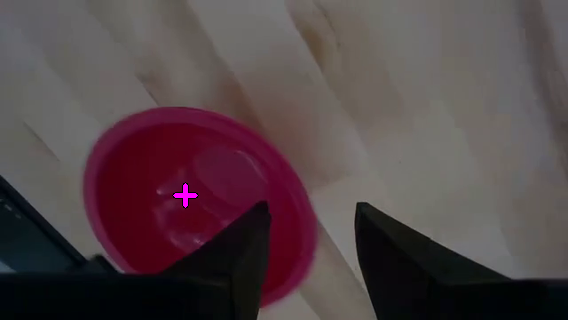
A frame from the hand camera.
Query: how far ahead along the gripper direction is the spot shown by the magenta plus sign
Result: Roughly 4.7 centimeters.
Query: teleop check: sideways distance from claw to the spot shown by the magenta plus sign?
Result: Left 6.6 centimeters.
